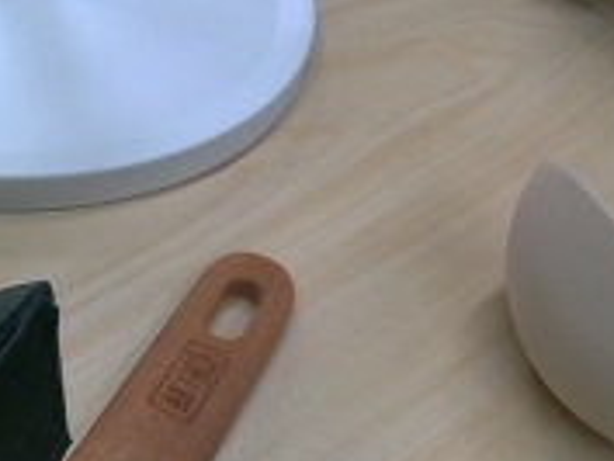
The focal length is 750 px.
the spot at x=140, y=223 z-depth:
20 cm
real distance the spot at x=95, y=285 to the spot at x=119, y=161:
4 cm
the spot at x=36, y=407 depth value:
9 cm
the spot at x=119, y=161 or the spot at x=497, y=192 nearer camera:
the spot at x=119, y=161
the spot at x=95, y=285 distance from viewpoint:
18 cm
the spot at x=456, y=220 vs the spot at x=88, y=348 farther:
the spot at x=456, y=220
